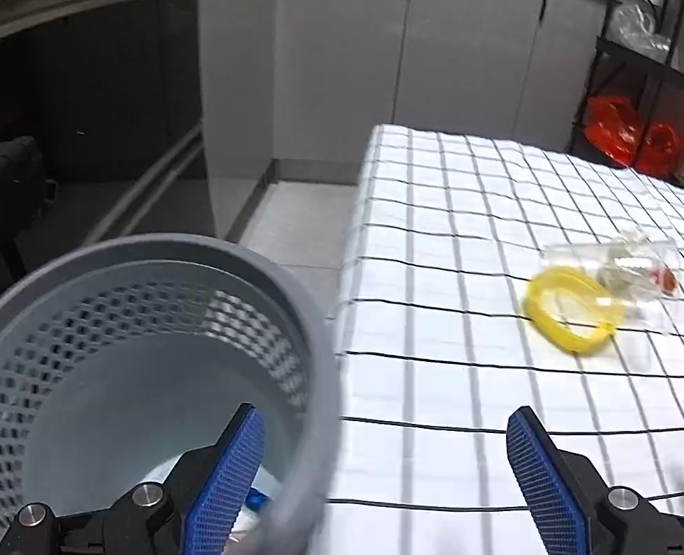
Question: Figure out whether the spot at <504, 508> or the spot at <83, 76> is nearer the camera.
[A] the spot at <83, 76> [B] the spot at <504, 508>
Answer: B

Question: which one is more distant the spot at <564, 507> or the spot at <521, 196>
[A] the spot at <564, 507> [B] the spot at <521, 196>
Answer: B

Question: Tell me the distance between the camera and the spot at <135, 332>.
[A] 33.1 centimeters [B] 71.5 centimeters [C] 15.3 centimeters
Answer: A

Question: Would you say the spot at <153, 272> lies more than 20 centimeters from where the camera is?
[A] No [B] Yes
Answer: B

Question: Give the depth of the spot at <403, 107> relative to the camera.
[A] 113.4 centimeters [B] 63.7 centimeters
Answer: A

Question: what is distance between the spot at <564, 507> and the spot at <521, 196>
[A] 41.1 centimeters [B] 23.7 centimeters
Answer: A

